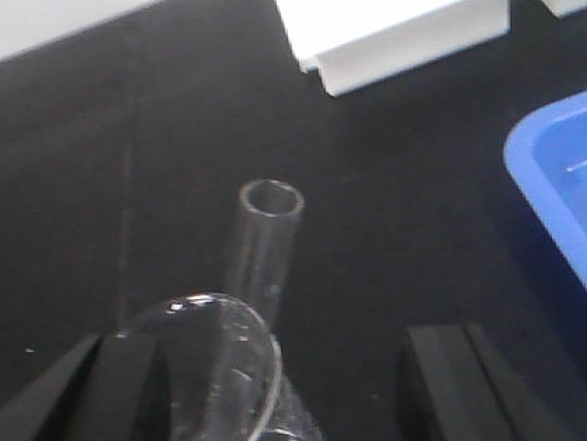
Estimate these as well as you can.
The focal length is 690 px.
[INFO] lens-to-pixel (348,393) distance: 33 cm
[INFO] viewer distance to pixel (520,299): 33 cm
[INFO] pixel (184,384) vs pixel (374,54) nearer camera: pixel (184,384)
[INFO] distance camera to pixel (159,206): 46 cm
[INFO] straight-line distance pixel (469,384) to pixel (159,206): 38 cm
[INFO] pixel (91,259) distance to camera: 45 cm
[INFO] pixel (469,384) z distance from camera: 10 cm
